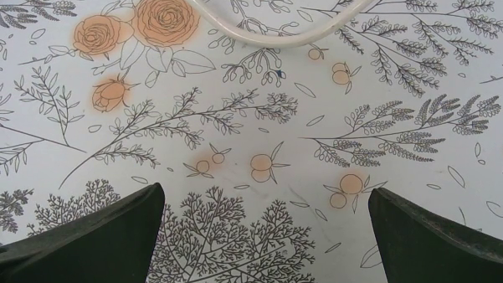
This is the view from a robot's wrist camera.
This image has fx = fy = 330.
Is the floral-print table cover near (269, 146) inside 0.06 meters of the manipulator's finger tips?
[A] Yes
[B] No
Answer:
[A] Yes
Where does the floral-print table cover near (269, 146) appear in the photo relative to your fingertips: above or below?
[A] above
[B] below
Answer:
[A] above
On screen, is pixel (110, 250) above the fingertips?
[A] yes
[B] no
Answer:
[B] no
